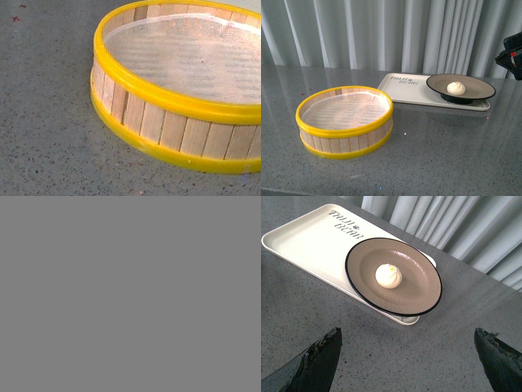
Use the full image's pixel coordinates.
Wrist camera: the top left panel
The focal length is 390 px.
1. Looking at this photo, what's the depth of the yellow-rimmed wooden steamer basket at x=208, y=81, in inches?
15.8 inches.
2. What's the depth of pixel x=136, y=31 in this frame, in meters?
0.459 meters.
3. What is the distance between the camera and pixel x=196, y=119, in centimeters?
31.1 centimeters.
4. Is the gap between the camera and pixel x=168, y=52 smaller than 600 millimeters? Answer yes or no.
Yes.
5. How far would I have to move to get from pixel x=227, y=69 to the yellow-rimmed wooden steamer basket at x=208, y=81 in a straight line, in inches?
1.4 inches.
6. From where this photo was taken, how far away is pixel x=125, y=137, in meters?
0.351 meters.
